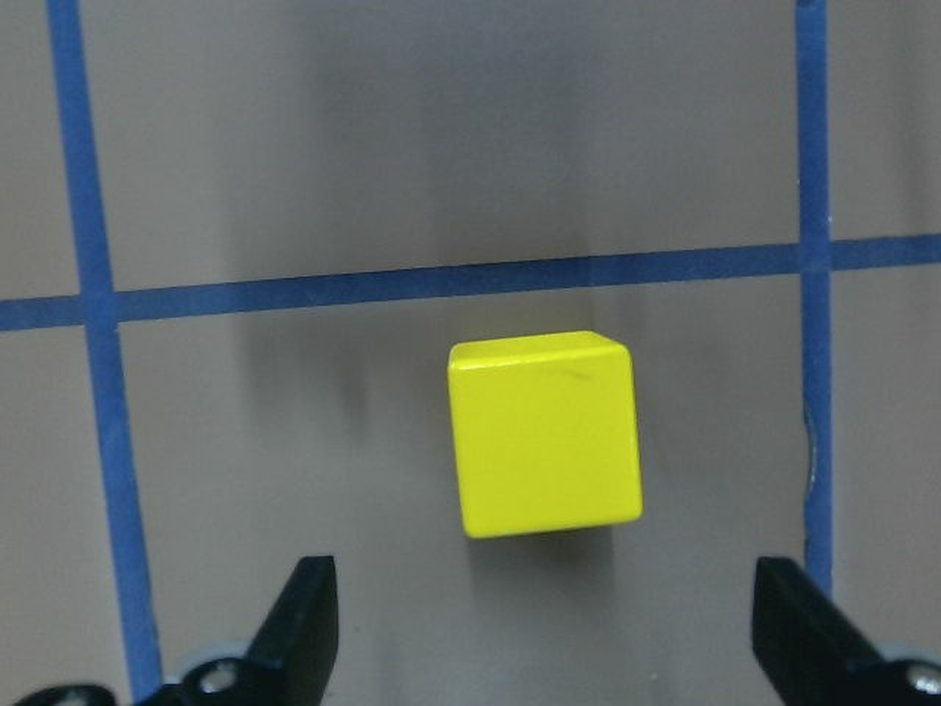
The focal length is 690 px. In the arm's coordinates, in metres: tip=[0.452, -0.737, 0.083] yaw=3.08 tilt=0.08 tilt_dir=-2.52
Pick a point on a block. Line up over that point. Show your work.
Block: pixel (544, 418)
Where the gripper would land: (520, 477)
Error right in the picture ≈ 0.006 m
Error up in the picture ≈ 0.016 m
Picture right, in the arm's axes = (cos(yaw), sin(yaw)) = (cos(3.08), sin(3.08)) = (-0.998, 0.062)
Picture up, in the arm's axes = (-sin(yaw), cos(yaw)) = (-0.062, -0.998)
Move = error right × picture right + error up × picture up = 0.006 × (-0.998, 0.062) + 0.016 × (-0.062, -0.998) = (-0.007, -0.016) m
New position = tip + move = (0.452, -0.737) + (-0.007, -0.016) = (0.445, -0.753) m
Distance to move = √((-0.007)² + (-0.016)²) = 0.017 m
Lined up before the move (within 0.02 m)? 0.017 < 0.02, so yes
